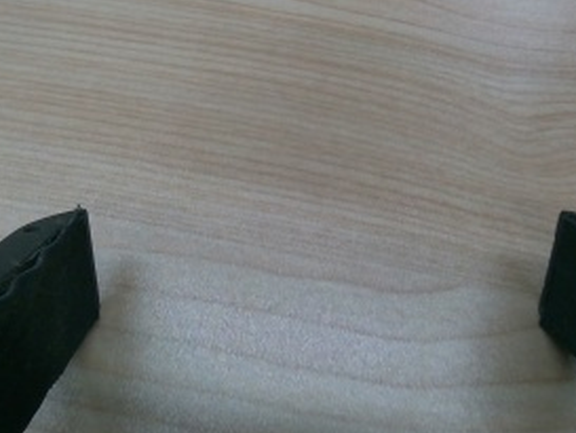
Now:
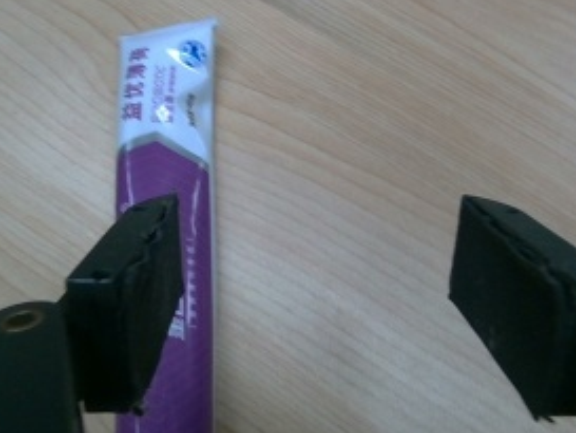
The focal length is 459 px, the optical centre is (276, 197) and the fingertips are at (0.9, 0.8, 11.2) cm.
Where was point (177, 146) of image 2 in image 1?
out of view
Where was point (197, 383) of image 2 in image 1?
out of view
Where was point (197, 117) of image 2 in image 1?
out of view
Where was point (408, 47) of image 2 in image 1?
[15, 14]
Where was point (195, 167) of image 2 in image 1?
out of view
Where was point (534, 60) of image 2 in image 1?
out of view
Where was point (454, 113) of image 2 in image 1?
[99, 81]
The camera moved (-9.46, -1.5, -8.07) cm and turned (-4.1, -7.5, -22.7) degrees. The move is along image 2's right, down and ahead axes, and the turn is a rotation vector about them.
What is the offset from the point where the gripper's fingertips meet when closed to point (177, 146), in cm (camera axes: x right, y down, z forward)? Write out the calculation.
Same point in image 1: out of view, so can't triangulate
Depth: about 17.4 cm
Right of the camera = (x - centre x) * depth / focal length = (177 - 276) * 17.4 / 459 = -3.8 cm
Down from the camera = (y - centre y) * depth / focal length = (146 - 197) * 17.4 / 459 = -1.9 cm
Offset = (right, down, depth) - fingertips = (-3.8, -1.9, 17.4) - (0.9, 0.8, 11.2) = (-4.7, -2.7, 6.2) cm
Between the fingers? no
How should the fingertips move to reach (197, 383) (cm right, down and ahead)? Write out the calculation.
Same point in image 1: out of view, so can't triangulate
Depth: about 14.3 cm
Right of the camera = (x - centre x) * depth / focal length = (197 - 276) * 14.3 / 459 = -2.5 cm
Down from the camera = (y - centre y) * depth / focal length = (383 - 197) * 14.3 / 459 = 5.8 cm
Offset = (right, down, depth) - fingertips = (-2.5, 5.8, 14.3) - (0.9, 0.8, 11.2) = (-3.4, 5.0, 3.1) cm
Between the fingers? no
